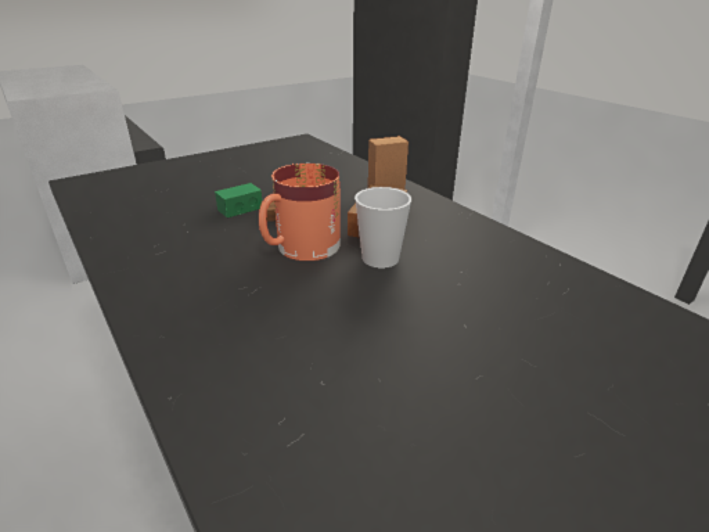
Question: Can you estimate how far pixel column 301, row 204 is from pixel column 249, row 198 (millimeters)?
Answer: 209 mm

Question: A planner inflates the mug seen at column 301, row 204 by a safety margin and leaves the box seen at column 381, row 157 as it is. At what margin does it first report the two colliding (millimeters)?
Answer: 158 mm

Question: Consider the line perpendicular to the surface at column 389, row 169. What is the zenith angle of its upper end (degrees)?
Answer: 90°

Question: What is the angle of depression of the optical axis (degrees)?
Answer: 32°

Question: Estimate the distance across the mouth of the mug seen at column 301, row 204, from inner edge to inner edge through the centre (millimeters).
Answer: 91 mm

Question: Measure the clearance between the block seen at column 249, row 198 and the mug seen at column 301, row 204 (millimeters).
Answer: 113 mm

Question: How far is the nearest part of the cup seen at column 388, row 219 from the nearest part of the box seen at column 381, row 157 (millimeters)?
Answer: 175 mm

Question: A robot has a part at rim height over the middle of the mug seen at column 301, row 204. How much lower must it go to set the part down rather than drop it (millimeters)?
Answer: 106 mm

